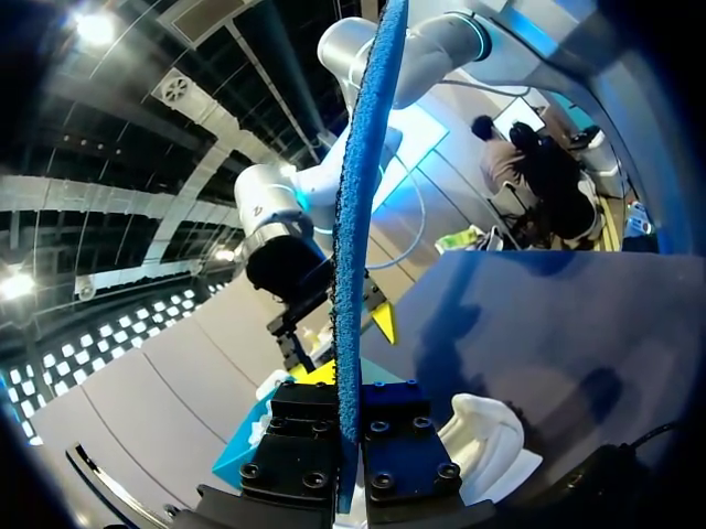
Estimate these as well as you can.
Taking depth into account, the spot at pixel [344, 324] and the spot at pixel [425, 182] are 7.1 feet apart.
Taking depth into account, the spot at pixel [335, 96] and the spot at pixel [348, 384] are 23.0 feet apart.
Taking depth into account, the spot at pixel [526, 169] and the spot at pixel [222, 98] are 17.3 feet apart.
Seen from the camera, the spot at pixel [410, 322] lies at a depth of 2.3 feet.
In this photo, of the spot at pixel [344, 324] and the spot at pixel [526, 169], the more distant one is the spot at pixel [526, 169].
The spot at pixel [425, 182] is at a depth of 6.4 feet.
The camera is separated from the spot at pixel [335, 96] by 16.8 feet.
